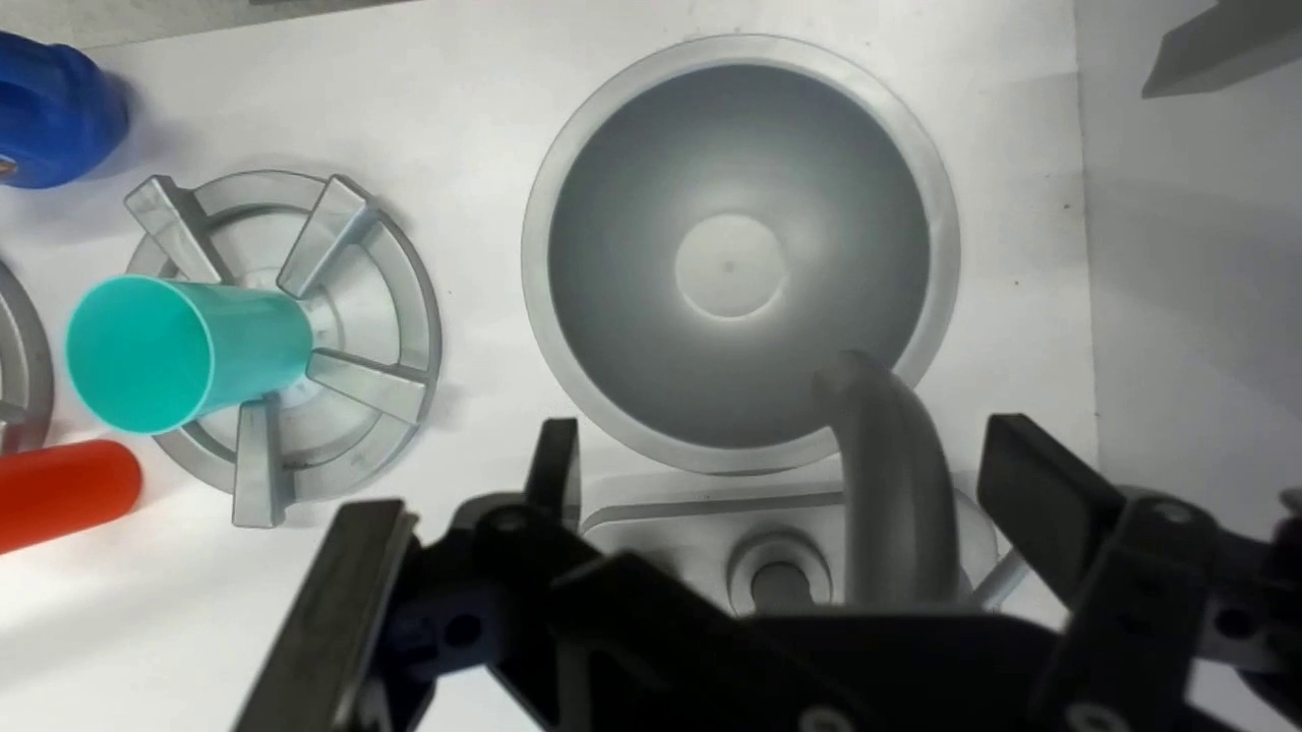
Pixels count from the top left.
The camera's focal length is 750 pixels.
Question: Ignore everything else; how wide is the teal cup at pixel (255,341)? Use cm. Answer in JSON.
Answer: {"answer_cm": 4.5}

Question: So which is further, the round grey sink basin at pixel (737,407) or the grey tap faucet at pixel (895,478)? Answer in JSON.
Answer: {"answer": "round grey sink basin"}

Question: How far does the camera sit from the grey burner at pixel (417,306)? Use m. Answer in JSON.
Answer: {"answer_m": 0.285}

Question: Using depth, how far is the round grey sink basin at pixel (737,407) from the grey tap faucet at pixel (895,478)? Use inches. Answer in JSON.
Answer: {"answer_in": 6.4}

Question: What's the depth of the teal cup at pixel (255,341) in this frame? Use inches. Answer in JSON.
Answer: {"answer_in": 9.8}

